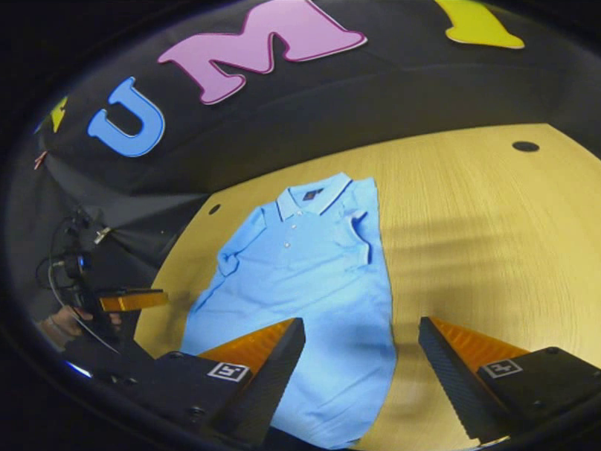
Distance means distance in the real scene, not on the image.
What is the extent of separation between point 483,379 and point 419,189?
34.0cm

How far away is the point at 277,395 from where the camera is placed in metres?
0.078

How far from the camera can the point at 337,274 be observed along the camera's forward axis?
0.296 meters

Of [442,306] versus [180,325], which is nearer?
[442,306]

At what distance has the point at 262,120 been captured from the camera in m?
0.490

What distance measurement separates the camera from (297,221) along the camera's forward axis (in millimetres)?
425

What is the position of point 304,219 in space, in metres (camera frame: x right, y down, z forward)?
(0.007, -0.012, 0.415)

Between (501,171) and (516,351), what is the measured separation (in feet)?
1.177

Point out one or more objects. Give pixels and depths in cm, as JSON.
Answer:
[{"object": "wooden table", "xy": [512, 253], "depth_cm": 17.1}, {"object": "light blue polo shirt", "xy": [304, 276], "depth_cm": 32.4}]

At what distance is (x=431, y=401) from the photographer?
121 mm

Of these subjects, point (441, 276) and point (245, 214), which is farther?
point (245, 214)

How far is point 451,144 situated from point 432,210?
0.757 ft

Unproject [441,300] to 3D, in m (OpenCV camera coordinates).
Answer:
(0.149, 0.092, 0.196)

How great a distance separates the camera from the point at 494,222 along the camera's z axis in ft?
0.697

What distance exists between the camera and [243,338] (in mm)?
114

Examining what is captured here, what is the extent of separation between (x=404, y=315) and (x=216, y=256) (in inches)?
17.24

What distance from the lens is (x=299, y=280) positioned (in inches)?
12.70

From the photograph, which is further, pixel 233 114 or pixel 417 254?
pixel 233 114
